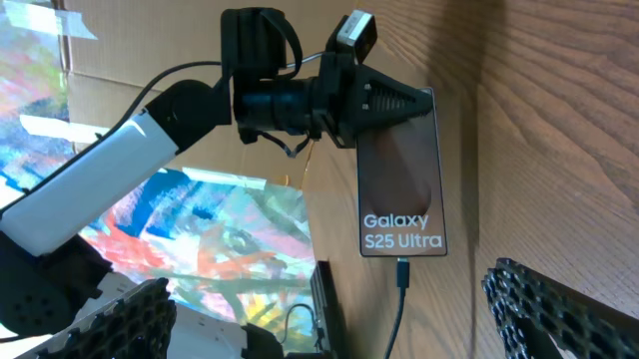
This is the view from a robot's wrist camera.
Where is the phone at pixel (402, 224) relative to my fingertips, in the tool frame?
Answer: right by 0.074 m / down by 0.083 m / forward by 0.168 m
